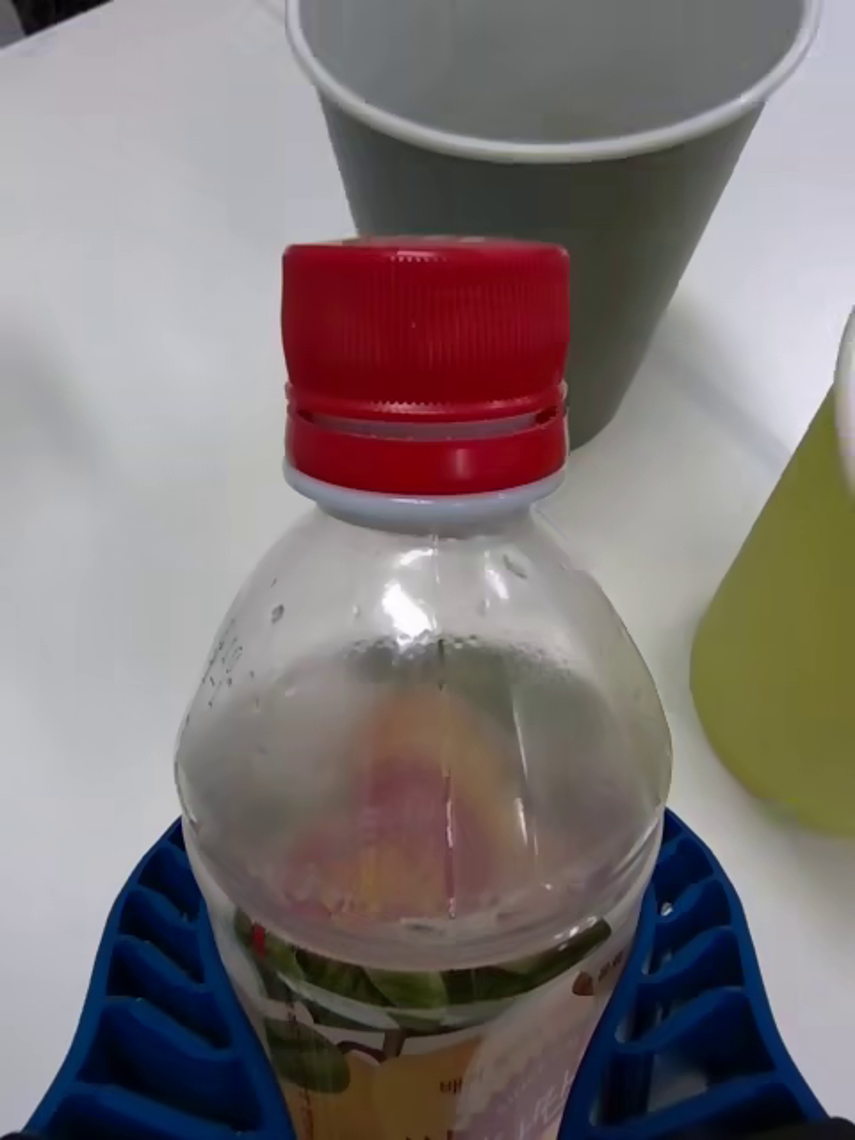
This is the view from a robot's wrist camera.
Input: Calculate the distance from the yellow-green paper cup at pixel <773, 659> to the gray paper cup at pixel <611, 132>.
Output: 312 mm
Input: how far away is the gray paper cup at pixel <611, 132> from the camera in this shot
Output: 395 mm
